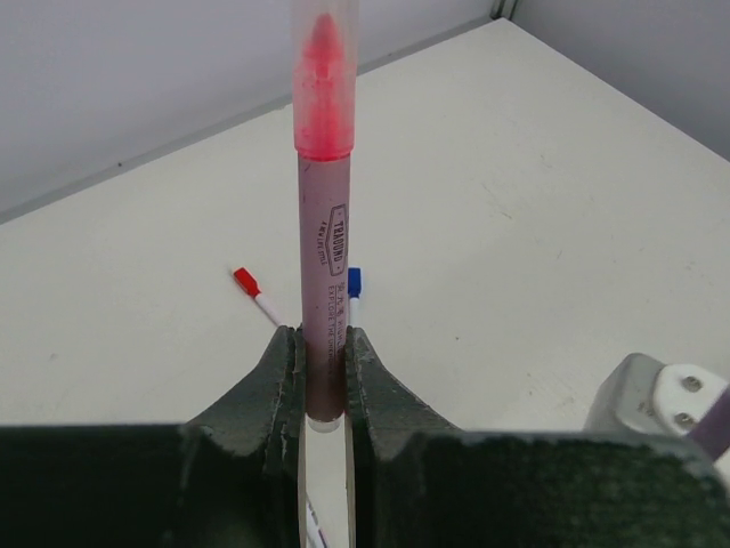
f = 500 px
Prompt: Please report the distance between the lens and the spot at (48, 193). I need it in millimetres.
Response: About 527 millimetres.

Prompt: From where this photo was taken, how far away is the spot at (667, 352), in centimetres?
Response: 46.8 centimetres from the camera.

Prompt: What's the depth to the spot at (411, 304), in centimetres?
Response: Around 47.4 centimetres.

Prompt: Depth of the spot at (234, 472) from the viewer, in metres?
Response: 0.049 metres or so.

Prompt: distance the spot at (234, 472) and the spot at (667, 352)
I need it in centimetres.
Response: About 51.2 centimetres.

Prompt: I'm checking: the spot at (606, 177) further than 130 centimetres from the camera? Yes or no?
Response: no

